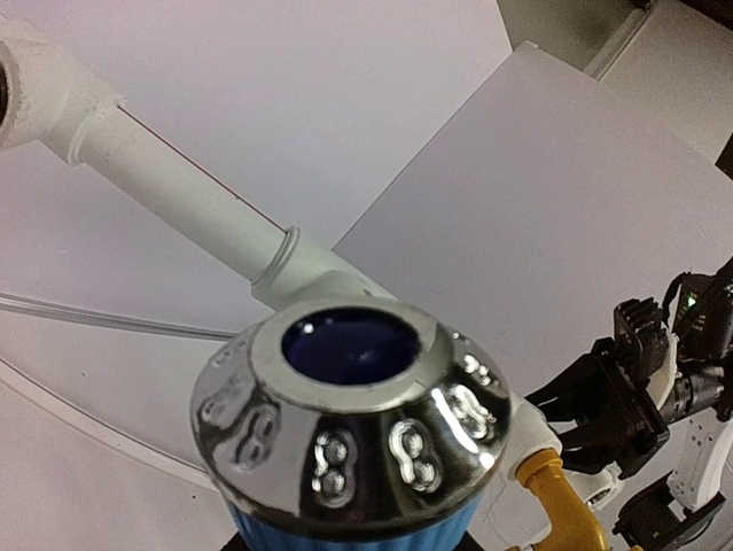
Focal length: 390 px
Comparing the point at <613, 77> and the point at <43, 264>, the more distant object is the point at <613, 77>.
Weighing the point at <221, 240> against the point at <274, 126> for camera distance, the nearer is the point at <221, 240>.
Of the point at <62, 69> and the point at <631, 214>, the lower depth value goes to the point at <62, 69>.
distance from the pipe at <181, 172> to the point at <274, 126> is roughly 49.0 cm
